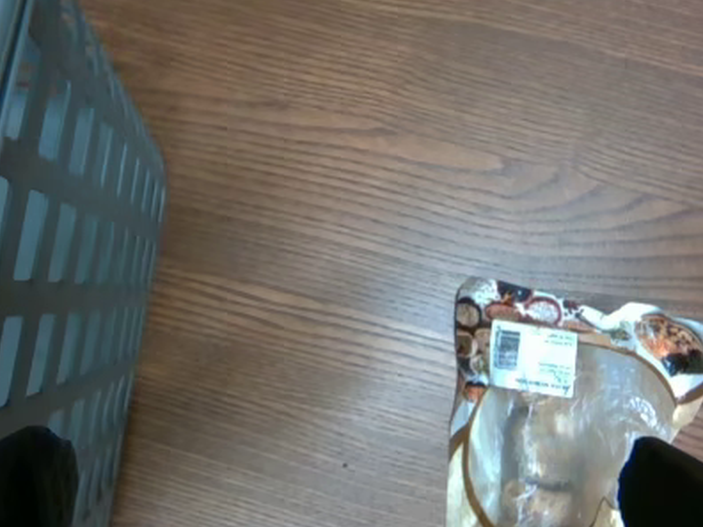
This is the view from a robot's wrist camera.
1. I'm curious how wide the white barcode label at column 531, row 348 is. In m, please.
The white barcode label at column 531, row 348 measures 0.048 m across.
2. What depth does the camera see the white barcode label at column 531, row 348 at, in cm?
The white barcode label at column 531, row 348 appears at a camera distance of 34.0 cm.
